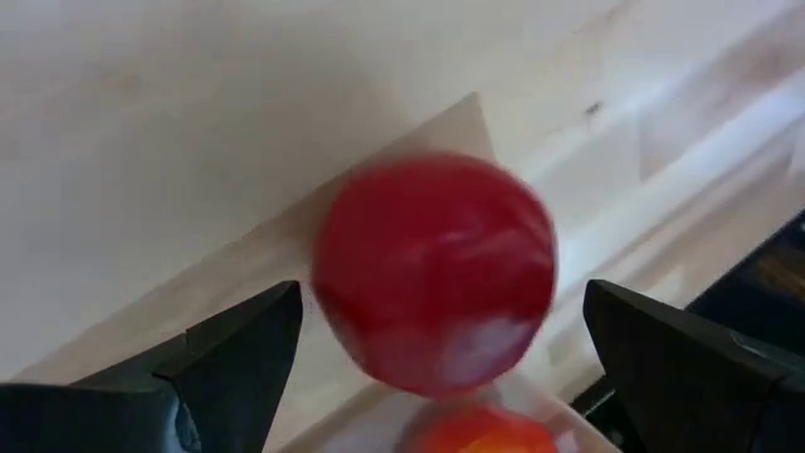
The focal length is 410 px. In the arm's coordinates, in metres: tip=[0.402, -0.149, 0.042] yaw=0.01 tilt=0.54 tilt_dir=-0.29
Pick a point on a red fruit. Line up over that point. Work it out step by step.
Red fruit: at (434, 253)
Spot straight below the gripper: (443, 301)
Error right in the picture: about -0.009 m
Error up in the picture: about 0.021 m
Picture right, in the arm's axes = (cos(yaw), sin(yaw)) = (cos(0.01), sin(0.01)) = (1.000, 0.010)
Picture up, in the arm's axes = (-sin(yaw), cos(yaw)) = (-0.010, 1.000)
Move = error right * picture right + error up * picture up = -0.009 * (1.000, 0.010) + 0.021 * (-0.010, 1.000) = (-0.009, 0.021) m
Goal = tip + move = (0.402, -0.149) + (-0.009, 0.021) = (0.393, -0.128) m
Distance to move = sqrt((-0.009)^2 + 0.021^2) = 0.023 m
Lined up before moving (within 0.02 m)? 0.023 >= 0.02, so no
